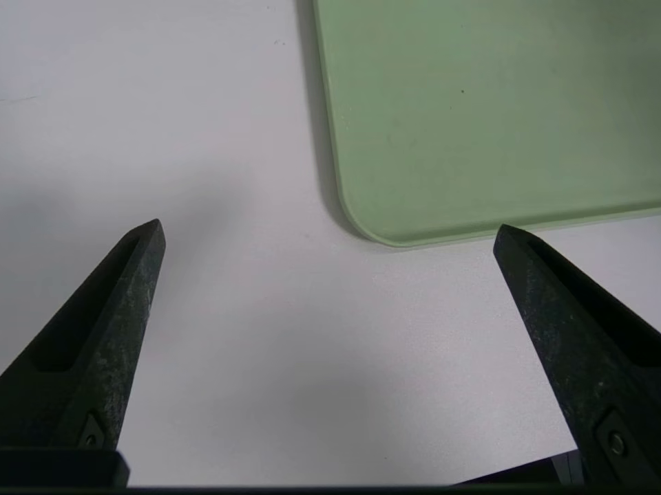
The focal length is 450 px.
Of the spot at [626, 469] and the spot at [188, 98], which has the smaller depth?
spot at [626, 469]
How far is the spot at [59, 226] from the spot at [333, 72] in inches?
6.4
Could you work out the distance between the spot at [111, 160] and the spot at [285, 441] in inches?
6.6
